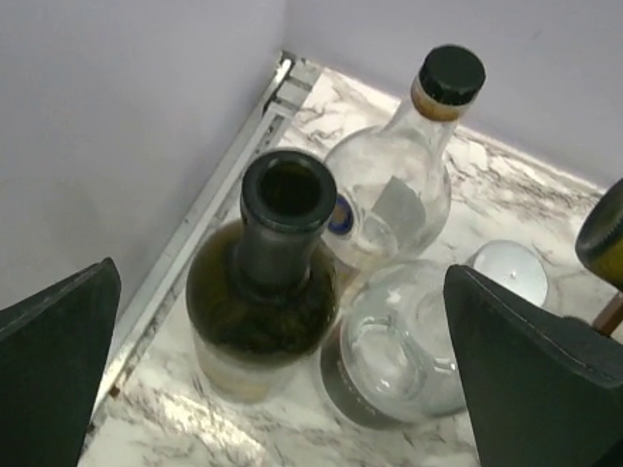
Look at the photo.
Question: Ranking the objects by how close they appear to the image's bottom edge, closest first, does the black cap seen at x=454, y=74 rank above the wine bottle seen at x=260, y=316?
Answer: no

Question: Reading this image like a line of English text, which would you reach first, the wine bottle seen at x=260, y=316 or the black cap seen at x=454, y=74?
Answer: the wine bottle

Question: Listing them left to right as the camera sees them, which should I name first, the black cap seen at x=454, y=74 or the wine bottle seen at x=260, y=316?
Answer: the wine bottle

